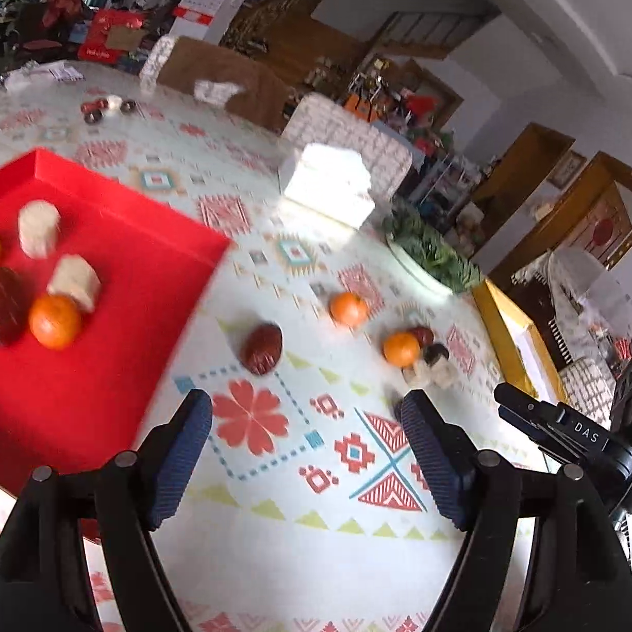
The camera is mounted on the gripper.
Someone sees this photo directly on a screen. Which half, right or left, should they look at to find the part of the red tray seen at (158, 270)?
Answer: Left
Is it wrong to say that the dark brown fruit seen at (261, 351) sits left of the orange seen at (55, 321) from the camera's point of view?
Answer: Yes
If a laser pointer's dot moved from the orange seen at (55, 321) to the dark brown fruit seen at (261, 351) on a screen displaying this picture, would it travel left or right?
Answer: Right
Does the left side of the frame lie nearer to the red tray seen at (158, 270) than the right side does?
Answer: Yes
